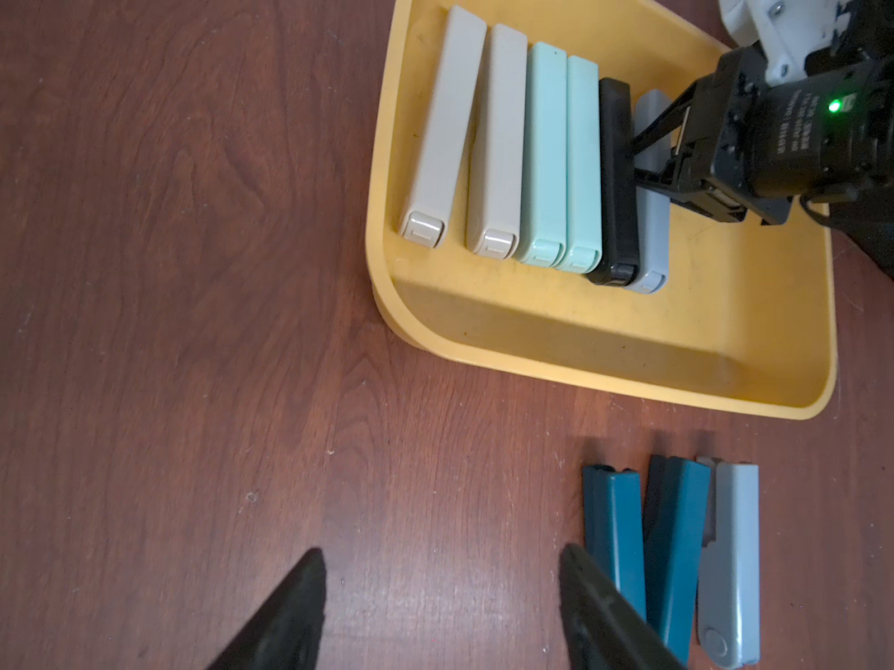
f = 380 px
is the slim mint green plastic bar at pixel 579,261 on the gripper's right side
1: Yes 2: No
1
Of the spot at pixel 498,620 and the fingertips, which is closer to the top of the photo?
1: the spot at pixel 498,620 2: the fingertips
2
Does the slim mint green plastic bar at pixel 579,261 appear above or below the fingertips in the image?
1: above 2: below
1
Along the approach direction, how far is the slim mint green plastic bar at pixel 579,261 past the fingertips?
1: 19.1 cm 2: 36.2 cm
1
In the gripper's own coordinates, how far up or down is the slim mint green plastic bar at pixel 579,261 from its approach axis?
up 1.6 cm
